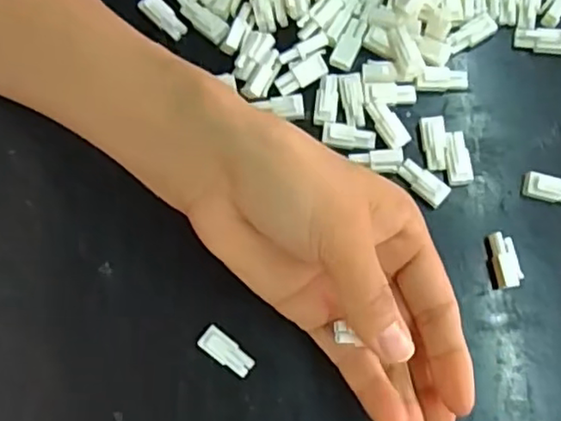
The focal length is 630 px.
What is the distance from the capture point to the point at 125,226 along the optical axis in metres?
0.293

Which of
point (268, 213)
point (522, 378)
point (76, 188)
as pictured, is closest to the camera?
point (268, 213)

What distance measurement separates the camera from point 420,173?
0.285m

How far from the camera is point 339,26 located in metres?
0.298

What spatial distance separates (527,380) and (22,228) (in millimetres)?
243

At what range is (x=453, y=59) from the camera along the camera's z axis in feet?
1.003

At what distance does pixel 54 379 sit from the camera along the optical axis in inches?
11.34

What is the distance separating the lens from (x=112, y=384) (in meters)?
0.282

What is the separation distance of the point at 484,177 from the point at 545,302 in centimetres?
6.3

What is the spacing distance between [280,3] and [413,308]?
0.157 meters

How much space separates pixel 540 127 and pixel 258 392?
181 millimetres

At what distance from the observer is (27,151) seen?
304 millimetres

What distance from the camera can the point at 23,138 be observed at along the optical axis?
0.304 metres

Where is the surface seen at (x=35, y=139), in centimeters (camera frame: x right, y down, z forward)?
(-11.6, -3.4, 30.3)

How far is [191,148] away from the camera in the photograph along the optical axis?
0.233 meters

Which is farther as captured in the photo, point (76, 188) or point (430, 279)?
point (76, 188)

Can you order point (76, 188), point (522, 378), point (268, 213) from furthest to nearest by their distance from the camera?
point (76, 188), point (522, 378), point (268, 213)

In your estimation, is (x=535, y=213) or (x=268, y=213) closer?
(x=268, y=213)

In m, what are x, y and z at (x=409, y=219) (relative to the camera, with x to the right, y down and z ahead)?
(0.051, 0.003, 0.244)

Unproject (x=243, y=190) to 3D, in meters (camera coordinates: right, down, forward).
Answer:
(-0.013, -0.007, 0.225)

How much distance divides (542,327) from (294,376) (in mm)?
114

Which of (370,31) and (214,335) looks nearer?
(214,335)

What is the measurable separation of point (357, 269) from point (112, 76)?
0.401ft
